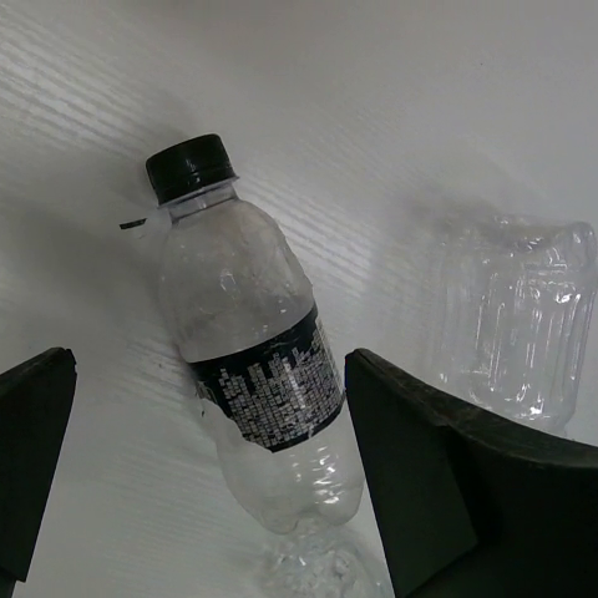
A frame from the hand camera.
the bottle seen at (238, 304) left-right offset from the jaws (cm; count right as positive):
0.9
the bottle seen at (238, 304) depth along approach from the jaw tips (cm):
2.3
